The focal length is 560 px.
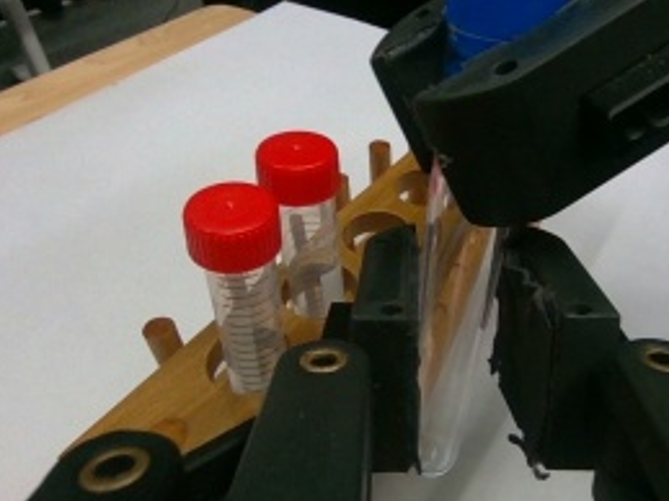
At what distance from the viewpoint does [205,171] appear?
0.366m

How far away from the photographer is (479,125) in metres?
0.064

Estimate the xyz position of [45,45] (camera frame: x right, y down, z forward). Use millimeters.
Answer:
(-933, -671, 1966)

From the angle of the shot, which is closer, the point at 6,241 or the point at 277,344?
the point at 277,344

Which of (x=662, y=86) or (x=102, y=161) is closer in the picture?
(x=662, y=86)

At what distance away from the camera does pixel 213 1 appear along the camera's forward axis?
4.890ft

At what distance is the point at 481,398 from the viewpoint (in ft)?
0.769

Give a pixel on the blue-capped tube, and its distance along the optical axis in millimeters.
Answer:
(448,342), 93 millimeters

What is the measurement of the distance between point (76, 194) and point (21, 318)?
95 mm

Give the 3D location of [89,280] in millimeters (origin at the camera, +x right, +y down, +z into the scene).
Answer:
(-123, 15, 302)

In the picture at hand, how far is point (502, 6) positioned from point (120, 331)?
24.1 cm

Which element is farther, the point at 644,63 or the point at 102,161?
the point at 102,161

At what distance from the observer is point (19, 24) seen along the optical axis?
1.604 meters

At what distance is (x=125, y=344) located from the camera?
27.0 cm

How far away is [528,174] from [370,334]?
0.099 feet

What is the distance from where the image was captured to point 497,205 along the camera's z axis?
0.241ft

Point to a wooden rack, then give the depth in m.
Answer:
[187,396], 0.148 m

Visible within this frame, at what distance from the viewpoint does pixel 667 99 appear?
0.223 feet

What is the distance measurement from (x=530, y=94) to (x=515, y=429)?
0.188 meters
